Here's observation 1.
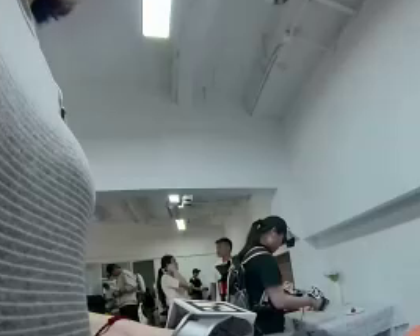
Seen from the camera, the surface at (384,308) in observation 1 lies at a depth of 1.2 meters.
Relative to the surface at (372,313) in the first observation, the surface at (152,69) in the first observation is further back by 1.9 meters.
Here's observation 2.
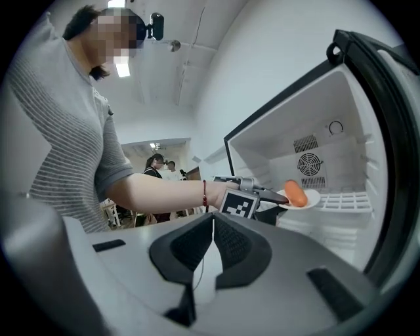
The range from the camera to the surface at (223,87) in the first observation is 3.3 meters.
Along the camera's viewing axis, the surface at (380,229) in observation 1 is 1.4 meters out.
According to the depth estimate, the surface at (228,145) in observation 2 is 0.4 meters from the camera.
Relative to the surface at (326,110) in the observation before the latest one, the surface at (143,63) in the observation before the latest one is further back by 0.8 meters.
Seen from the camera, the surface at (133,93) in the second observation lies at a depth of 1.9 meters.
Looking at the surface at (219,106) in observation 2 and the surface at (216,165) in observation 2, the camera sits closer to the surface at (219,106) in observation 2.
